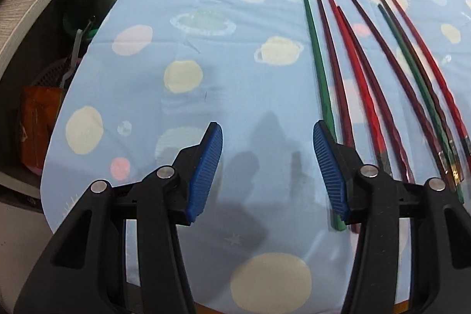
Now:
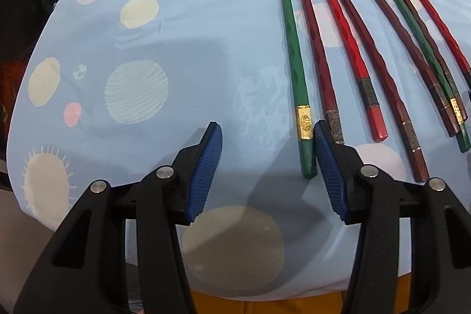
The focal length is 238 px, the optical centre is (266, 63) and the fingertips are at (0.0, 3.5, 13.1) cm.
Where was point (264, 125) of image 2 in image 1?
[301, 192]
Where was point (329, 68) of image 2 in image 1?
[355, 144]
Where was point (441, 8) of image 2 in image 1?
[454, 76]
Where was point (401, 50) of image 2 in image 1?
[415, 124]
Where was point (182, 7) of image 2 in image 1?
[226, 77]
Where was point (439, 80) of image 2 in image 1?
[443, 149]
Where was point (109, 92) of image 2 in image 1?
[159, 154]
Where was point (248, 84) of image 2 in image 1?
[288, 156]
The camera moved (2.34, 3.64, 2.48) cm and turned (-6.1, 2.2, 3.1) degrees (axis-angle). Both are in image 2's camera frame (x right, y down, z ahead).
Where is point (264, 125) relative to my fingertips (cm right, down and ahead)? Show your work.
In image 1: (301, 192)
Lens distortion: too large to triangulate
Depth by eye ≈ 12.8 cm
Right of the camera = (x - centre x) · depth / focal length = (264 - 266) · 12.8 / 238 = -0.1 cm
Down from the camera = (y - centre y) · depth / focal length = (125 - 63) · 12.8 / 238 = 3.3 cm
From the fingertips = (right, down, depth) - fingertips = (-0.1, 3.3, 12.8) - (0.0, 3.5, 13.1) = (-0.1, -0.2, -0.3) cm
Would the fingertips close on that exact spot? yes
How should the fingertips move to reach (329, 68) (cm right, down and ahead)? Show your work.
In image 1: (355, 144)
Lens distortion: too large to triangulate
Depth by eye ≈ 14.8 cm
Right of the camera = (x - centre x) · depth / focal length = (329 - 266) · 14.8 / 238 = 3.9 cm
Down from the camera = (y - centre y) · depth / focal length = (68 - 63) · 14.8 / 238 = 0.3 cm
From the fingertips = (right, down, depth) - fingertips = (3.9, 0.3, 14.8) - (0.0, 3.5, 13.1) = (3.9, -3.2, 1.7) cm
Would the fingertips close on that exact spot? no
